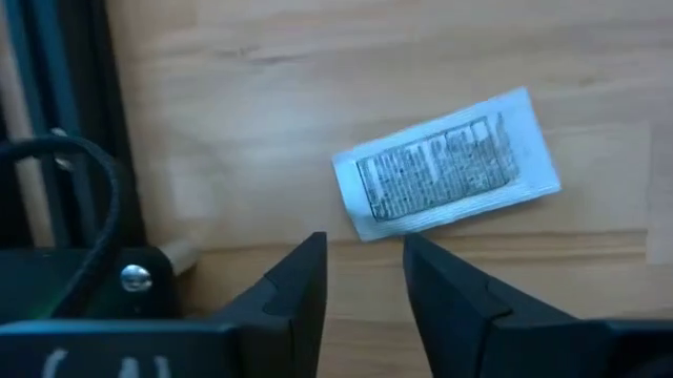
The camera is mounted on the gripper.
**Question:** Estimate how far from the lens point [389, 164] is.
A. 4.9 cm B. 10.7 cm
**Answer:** B.

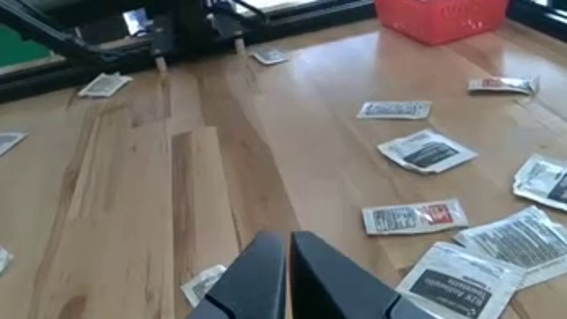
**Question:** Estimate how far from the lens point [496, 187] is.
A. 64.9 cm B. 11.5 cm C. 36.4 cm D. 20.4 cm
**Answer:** C.

